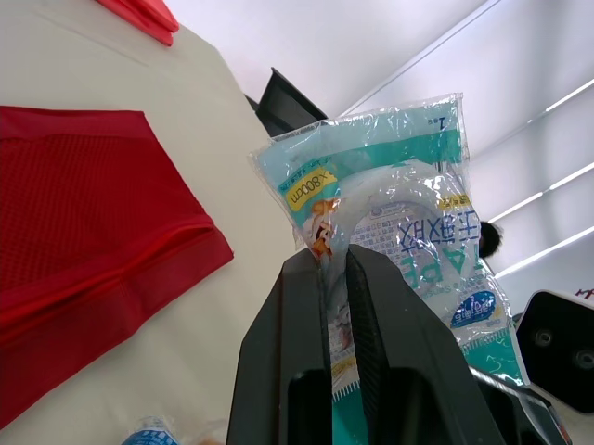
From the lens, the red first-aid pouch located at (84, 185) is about 0.265 metres away.
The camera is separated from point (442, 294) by 0.108 metres.
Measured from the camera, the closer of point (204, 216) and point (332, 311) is point (332, 311).
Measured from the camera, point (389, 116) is 0.110 metres away.
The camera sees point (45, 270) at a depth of 0.202 metres.
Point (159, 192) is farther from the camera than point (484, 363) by 0.223 metres.
